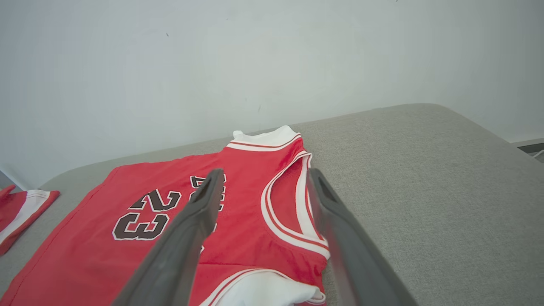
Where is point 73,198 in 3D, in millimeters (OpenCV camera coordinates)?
(-392, 93, 399)

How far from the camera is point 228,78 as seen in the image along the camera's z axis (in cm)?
56.9

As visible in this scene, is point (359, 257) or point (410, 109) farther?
point (410, 109)

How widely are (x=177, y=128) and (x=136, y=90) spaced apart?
6.00 inches

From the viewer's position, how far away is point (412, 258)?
0.200 metres

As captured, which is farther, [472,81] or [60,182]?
[472,81]

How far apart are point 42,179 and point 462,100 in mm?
1522

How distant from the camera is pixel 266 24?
0.499 metres

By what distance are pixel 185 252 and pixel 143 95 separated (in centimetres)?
66.3

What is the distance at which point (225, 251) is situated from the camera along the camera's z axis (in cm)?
23.6

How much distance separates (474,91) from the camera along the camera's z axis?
56.9 cm

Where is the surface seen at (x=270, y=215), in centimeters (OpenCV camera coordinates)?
(-0.1, 8.1, 26.1)

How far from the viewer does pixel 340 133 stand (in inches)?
15.69

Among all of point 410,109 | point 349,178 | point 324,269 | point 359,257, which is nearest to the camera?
point 359,257

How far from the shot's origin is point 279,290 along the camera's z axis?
0.163 metres

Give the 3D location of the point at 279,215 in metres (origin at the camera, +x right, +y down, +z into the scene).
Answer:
(0.010, 0.080, 0.261)

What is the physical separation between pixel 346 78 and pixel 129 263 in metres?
0.593

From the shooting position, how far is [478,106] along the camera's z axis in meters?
0.594

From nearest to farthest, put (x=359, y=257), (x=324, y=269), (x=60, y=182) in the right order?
(x=359, y=257) < (x=324, y=269) < (x=60, y=182)

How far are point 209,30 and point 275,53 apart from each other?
0.169 metres

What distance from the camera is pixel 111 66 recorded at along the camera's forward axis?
1.833 feet

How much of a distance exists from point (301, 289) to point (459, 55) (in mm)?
689

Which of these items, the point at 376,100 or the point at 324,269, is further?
the point at 376,100
